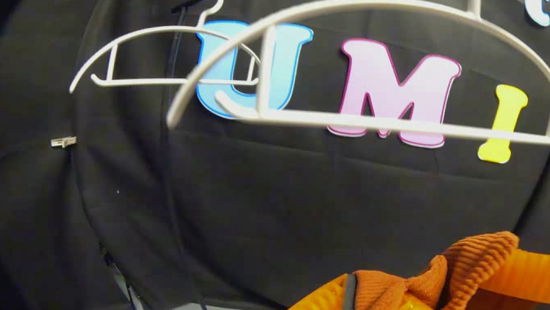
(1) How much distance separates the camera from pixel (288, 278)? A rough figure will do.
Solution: 87cm
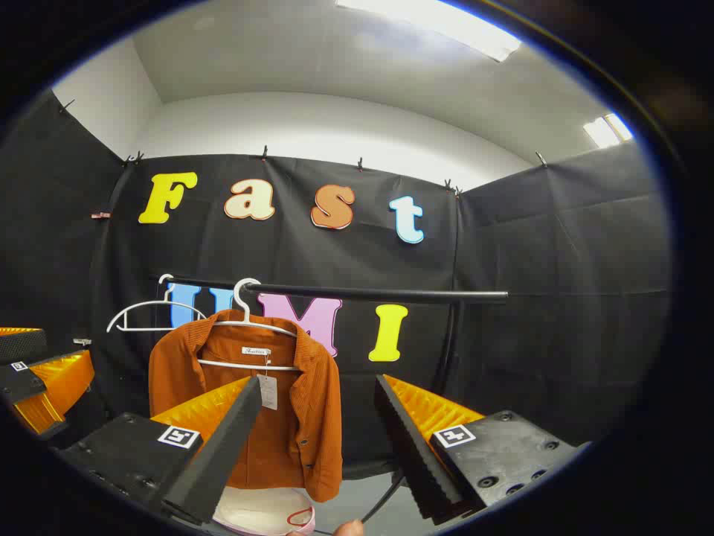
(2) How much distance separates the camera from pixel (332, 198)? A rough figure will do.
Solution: 111cm
